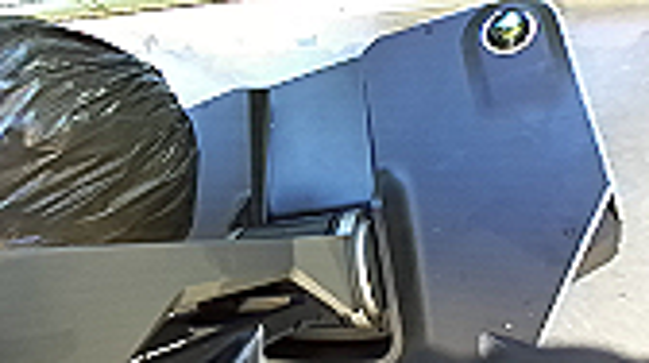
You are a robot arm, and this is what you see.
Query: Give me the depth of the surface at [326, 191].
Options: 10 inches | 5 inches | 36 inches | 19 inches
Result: 19 inches
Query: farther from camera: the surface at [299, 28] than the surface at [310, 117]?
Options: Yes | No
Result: Yes
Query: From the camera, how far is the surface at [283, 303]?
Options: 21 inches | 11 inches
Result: 11 inches
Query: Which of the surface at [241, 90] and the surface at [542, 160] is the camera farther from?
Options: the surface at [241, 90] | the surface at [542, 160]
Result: the surface at [241, 90]
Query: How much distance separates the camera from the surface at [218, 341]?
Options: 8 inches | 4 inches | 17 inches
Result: 8 inches
